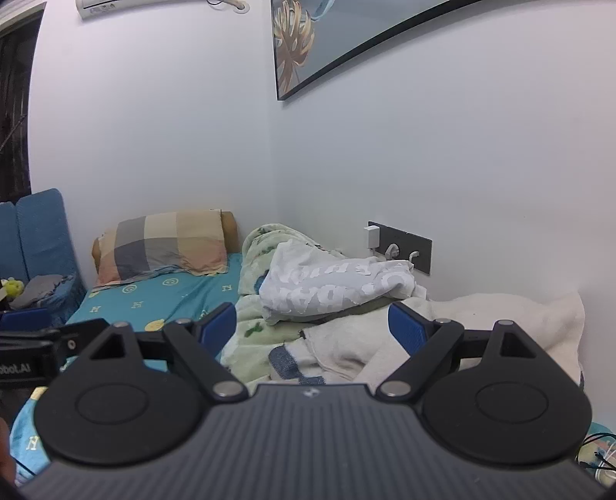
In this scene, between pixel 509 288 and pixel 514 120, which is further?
pixel 509 288

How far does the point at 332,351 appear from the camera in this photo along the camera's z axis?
1.119ft

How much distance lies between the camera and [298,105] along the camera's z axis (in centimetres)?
114.3

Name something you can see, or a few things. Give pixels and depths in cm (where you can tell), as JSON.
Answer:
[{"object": "shirt", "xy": [331, 284], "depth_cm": 40.9}, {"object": "checked pillow", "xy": [169, 242], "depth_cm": 127.3}, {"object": "wall socket plate", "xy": [400, 246], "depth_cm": 69.6}, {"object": "towel", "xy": [347, 346], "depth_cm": 32.7}, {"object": "blanket", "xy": [254, 246]}]

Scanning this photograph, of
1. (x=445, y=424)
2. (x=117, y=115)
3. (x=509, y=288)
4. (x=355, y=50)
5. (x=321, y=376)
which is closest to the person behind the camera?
(x=445, y=424)

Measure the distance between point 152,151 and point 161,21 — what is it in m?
0.855

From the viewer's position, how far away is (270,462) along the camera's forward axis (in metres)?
0.036

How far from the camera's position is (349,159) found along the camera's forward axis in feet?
2.837

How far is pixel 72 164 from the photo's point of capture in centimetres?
115.7

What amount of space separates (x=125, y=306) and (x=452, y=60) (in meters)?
1.238

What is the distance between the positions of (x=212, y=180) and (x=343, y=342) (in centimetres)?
141.8

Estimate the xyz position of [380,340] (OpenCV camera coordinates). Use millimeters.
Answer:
(78, 118, 308)

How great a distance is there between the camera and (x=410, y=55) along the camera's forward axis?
0.532 metres

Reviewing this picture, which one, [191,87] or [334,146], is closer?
[334,146]

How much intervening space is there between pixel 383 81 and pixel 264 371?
703mm

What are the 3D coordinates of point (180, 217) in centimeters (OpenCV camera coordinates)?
(-68.0, -10.6, 136.4)

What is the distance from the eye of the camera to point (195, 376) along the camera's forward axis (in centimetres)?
6.0

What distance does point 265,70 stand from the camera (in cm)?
149.5
